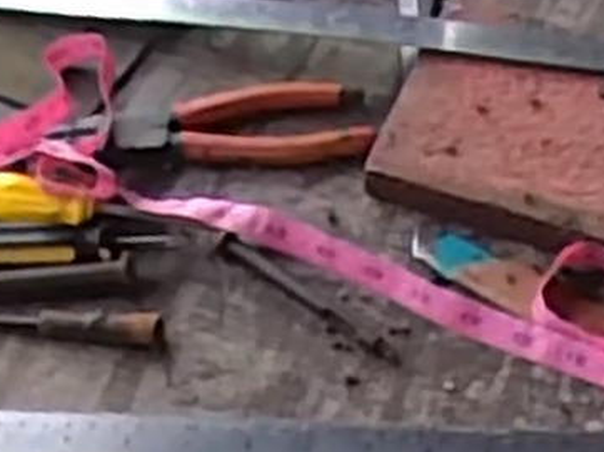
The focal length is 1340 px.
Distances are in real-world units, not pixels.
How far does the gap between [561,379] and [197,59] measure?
0.885 feet

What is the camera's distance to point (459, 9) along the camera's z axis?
740mm

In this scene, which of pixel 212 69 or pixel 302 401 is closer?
pixel 302 401

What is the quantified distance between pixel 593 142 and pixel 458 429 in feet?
0.582

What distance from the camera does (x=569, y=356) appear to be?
599mm

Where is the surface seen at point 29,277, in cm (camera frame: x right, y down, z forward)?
(-12.6, 2.4, 61.8)

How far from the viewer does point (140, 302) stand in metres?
0.621

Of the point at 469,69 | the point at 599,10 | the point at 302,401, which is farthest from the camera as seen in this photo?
the point at 599,10

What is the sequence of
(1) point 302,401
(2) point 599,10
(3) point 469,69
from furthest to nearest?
(2) point 599,10 → (3) point 469,69 → (1) point 302,401

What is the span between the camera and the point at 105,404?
22.94 inches

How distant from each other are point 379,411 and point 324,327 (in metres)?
0.051

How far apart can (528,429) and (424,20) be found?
253 millimetres

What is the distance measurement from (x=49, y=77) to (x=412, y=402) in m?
0.266

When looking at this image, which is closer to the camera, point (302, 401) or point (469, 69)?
point (302, 401)

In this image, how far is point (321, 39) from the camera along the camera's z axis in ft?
2.361

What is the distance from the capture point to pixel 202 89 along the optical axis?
73.1 centimetres

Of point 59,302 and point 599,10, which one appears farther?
point 599,10

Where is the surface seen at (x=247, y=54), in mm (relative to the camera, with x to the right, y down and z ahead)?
(-29, -93, 729)

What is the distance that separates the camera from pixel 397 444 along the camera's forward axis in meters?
0.568

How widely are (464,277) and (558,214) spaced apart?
0.177 ft

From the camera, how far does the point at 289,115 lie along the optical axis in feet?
2.299

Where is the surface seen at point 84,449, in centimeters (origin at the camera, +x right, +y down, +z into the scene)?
(-9.2, 9.4, 56.4)

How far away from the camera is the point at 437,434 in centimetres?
57.1
